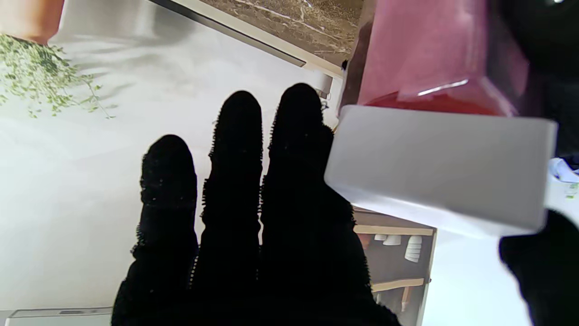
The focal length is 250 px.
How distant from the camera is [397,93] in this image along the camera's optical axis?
0.287 feet

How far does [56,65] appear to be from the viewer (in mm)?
442

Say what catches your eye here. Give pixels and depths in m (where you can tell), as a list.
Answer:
- bottle (430,49): 0.081 m
- lid (438,168)

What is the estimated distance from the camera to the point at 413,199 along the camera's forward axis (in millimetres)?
68

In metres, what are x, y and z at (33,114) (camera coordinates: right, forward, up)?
(-0.442, 0.433, 0.085)

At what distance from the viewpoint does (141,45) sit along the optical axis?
0.51 meters

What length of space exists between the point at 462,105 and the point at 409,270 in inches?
40.44

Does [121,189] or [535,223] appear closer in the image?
[535,223]

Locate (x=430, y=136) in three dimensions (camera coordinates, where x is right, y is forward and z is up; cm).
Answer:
(4.2, 6.9, 0.7)

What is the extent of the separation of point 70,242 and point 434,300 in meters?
1.33

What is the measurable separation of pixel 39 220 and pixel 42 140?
0.484ft

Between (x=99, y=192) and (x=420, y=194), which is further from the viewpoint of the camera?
(x=99, y=192)

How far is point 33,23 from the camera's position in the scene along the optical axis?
16.49 inches

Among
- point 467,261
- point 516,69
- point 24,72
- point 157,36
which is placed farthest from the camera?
point 467,261

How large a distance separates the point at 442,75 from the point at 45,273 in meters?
0.66

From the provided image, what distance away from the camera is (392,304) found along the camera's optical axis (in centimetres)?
89.2

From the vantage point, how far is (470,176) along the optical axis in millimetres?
62

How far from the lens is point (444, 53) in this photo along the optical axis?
77mm
